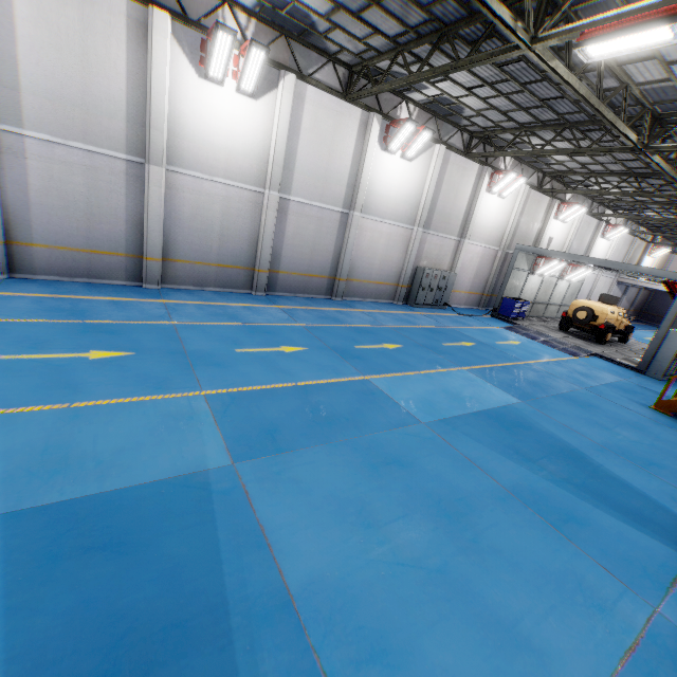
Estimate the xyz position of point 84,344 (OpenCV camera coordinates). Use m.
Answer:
(-5.48, 0.13, 7.30)

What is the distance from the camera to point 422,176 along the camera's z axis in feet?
54.5

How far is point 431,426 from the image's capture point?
7098 millimetres

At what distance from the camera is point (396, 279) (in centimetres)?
1831

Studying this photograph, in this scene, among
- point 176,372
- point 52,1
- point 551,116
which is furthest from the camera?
point 551,116

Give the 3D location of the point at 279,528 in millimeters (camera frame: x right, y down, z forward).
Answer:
(-711, 2299, 4098)

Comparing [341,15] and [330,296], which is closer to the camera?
[341,15]

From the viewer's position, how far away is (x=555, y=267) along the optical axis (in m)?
21.1

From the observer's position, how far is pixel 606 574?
447 cm

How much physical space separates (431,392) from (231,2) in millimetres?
13120

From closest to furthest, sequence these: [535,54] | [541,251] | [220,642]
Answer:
[220,642] → [535,54] → [541,251]

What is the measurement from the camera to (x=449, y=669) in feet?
10.2

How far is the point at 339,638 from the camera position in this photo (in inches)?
124

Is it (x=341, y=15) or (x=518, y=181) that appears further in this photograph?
(x=518, y=181)

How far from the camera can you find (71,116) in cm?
954

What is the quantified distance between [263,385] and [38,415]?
3.62 m

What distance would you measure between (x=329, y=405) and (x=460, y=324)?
40.4ft

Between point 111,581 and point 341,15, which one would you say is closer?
point 111,581

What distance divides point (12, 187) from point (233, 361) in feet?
27.2

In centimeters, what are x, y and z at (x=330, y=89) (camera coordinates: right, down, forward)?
(-30, -946, 1285)

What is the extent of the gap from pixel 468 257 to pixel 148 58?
693 inches

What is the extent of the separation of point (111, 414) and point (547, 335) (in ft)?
65.1

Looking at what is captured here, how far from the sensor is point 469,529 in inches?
185
